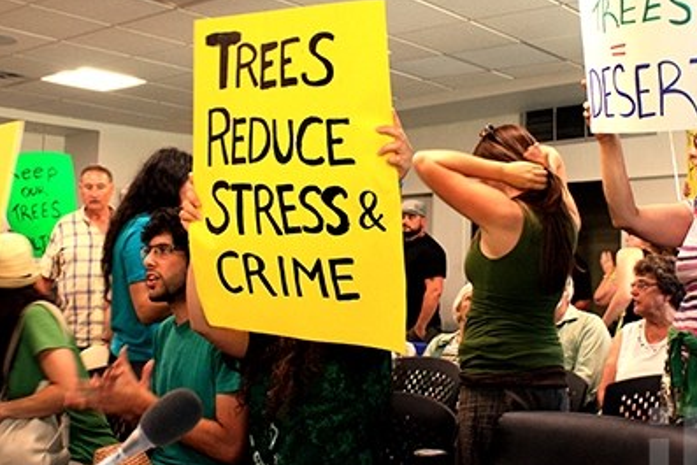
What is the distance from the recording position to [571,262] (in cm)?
219

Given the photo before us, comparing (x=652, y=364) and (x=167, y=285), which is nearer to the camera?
(x=167, y=285)

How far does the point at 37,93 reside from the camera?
847cm

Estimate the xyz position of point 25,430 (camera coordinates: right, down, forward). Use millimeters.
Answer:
(-795, 488, 2354)

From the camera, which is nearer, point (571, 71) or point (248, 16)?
point (248, 16)

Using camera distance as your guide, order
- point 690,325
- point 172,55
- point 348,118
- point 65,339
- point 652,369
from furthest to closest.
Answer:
point 172,55 > point 652,369 > point 65,339 > point 690,325 > point 348,118

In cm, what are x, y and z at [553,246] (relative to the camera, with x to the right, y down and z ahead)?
(46, 3, 216)

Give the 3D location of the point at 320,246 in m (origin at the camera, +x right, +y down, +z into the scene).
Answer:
(-0.04, 0.02, 1.42)

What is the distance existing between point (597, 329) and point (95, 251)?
202 cm

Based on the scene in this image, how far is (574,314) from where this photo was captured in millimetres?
3857

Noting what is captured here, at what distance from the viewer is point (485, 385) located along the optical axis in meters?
2.18

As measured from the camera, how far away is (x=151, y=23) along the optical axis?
20.2ft

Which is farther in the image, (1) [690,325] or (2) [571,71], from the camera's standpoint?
(2) [571,71]

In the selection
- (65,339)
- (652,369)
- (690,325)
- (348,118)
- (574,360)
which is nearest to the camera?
(348,118)

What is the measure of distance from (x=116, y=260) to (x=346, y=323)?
4.79 ft

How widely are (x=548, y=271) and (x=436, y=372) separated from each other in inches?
29.9

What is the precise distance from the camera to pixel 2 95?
8653 mm

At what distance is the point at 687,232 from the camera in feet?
7.16

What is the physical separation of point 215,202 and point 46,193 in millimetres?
2089

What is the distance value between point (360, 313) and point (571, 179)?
7.38 meters

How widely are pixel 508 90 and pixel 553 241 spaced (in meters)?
5.76

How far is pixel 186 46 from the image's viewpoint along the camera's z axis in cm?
677

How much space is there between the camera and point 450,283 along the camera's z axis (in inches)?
375
